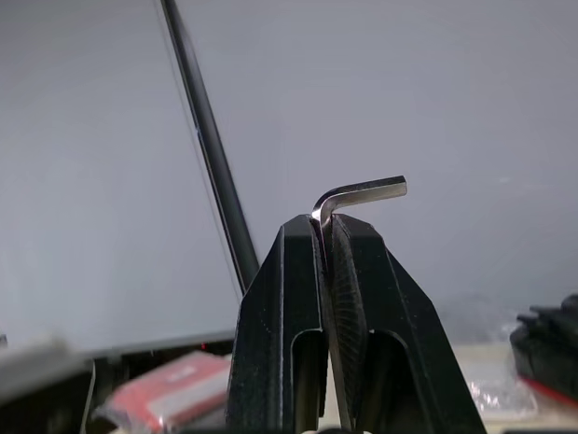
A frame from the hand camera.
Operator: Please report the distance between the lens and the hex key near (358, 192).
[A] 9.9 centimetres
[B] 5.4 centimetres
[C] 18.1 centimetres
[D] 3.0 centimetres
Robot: A
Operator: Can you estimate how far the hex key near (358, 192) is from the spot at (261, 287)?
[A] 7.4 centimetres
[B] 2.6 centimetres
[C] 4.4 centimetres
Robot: C
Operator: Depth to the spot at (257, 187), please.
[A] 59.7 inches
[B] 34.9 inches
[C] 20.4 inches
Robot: B
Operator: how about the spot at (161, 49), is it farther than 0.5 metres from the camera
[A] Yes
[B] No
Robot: A
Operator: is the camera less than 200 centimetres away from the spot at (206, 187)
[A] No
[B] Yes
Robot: B
